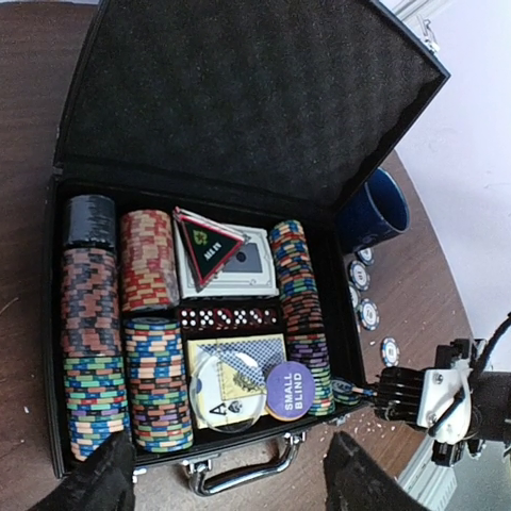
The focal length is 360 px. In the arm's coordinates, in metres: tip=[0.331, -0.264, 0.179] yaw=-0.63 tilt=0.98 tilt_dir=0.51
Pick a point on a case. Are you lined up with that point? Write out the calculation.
Case: pixel (246, 112)
Spot straight below the gripper: (102, 425)
Gap right in the picture ~ 0.052 m
Gap up in the picture ~ 0.225 m
Picture right, in the arm's axes = (cos(yaw), sin(yaw)) = (cos(-0.63), sin(-0.63)) = (0.808, -0.589)
Picture up, in the arm's axes = (-sin(yaw), cos(yaw)) = (0.589, 0.808)
Move = gap right * picture right + gap up * picture up = 0.052 * (0.808, -0.589) + 0.225 * (0.589, 0.808) = (0.175, 0.151) m
Target = tip + move = (0.331, -0.264) + (0.175, 0.151) = (0.506, -0.113) m
Distance to move = sqrt(0.175**2 + 0.151**2) = 0.231 m
Lined up (within 0.02 m)? 0.231 >= 0.02, so no
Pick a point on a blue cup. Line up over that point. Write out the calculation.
Blue cup: pixel (374, 217)
Spot straight below the gripper: (102, 425)
Gap right in the picture ~ 0.234 m
Gap up in the picture ~ 0.205 m
Picture right, in the arm's axes = (cos(yaw), sin(yaw)) = (cos(-0.63), sin(-0.63)) = (0.808, -0.589)
Picture up, in the arm's axes = (-sin(yaw), cos(yaw)) = (0.589, 0.808)
Move = gap right * picture right + gap up * picture up = 0.234 * (0.808, -0.589) + 0.205 * (0.589, 0.808) = (0.310, 0.028) m
Target = tip + move = (0.331, -0.264) + (0.310, 0.028) = (0.641, -0.236) m
Distance to move = sqrt(0.310**2 + 0.028**2) = 0.311 m
Already lined up (within 0.02 m)? 0.311 >= 0.02, so no
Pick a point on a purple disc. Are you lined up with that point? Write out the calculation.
Purple disc: pixel (289, 380)
Spot straight below the gripper: (102, 425)
Gap right in the picture ~ 0.137 m
Gap up in the picture ~ 0.040 m
Picture right, in the arm's axes = (cos(yaw), sin(yaw)) = (cos(-0.63), sin(-0.63)) = (0.808, -0.589)
Picture up, in the arm's axes = (-sin(yaw), cos(yaw)) = (0.589, 0.808)
Move = gap right * picture right + gap up * picture up = 0.137 * (0.808, -0.589) + 0.040 * (0.589, 0.808) = (0.134, -0.048) m
Target = tip + move = (0.331, -0.264) + (0.134, -0.048) = (0.465, -0.312) m
Distance to move = sqrt(0.134**2 + (-0.048)**2) = 0.142 m
Lined up (within 0.02 m)? 0.142 >= 0.02, so no
